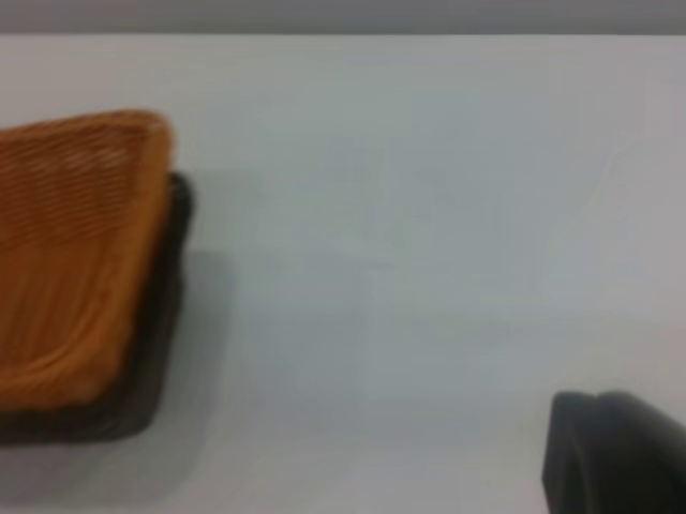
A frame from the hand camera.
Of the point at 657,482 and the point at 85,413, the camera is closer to the point at 657,482.
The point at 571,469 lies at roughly 110 mm from the camera.
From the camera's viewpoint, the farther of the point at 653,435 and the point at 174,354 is the point at 174,354.
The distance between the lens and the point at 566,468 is 114 mm.
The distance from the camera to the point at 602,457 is 97 mm.
